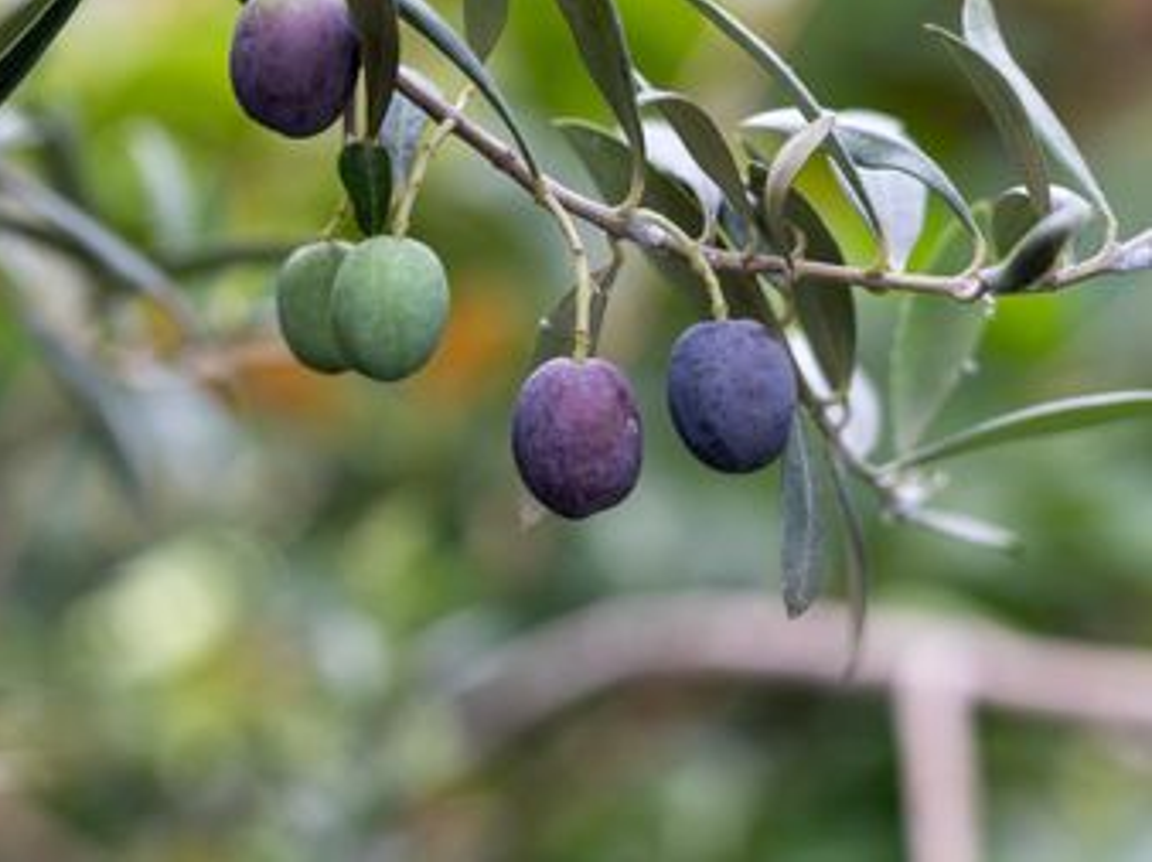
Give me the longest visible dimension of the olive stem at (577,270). Measured end to end, the olive stem at (577,270) is approximately 2.4 cm.
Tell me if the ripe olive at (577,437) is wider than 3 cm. no
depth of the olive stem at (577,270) The z-distance from the camera to the olive stem at (577,270) is 45.1 cm.
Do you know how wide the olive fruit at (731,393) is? The width of the olive fruit at (731,393) is 1.7 cm.
